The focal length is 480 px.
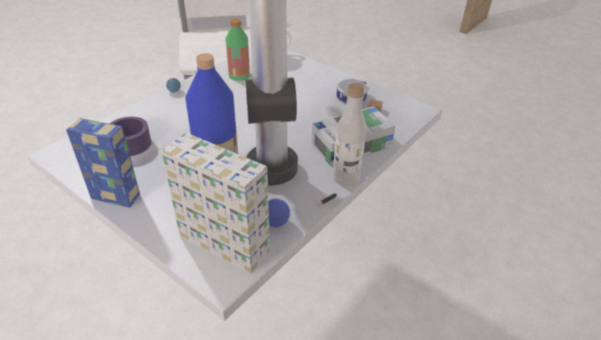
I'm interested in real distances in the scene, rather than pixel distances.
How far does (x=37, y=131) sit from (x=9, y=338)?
4.070 feet

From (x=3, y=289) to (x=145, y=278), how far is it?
1.642 feet

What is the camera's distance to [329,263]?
1.849 metres

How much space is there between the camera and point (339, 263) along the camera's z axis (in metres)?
1.850

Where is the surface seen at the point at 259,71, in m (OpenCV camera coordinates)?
(-0.077, -0.186, 0.900)

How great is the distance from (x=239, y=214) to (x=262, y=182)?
65mm

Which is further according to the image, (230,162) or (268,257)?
(268,257)

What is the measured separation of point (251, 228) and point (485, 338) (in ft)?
3.904

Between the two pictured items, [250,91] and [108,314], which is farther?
[108,314]

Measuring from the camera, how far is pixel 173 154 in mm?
773

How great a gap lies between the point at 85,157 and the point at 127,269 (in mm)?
1009

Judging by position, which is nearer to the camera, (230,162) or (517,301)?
(230,162)

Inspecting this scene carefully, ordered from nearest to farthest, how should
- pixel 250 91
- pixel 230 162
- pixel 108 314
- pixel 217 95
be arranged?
pixel 230 162 → pixel 217 95 → pixel 250 91 → pixel 108 314

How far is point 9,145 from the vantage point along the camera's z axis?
2375 millimetres

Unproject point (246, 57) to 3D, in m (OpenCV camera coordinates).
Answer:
(-0.154, -0.318, 1.348)

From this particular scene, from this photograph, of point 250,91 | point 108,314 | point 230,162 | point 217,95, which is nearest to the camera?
point 230,162

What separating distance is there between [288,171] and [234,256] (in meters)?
0.252

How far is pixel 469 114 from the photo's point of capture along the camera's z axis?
268.1 centimetres

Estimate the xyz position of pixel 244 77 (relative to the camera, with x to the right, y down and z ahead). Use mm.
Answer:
(-163, -268, 1380)

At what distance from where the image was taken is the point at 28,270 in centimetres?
179.0

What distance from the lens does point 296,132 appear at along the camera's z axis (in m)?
1.190

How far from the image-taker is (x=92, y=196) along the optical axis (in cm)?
98.4

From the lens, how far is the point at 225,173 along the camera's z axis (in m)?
0.740
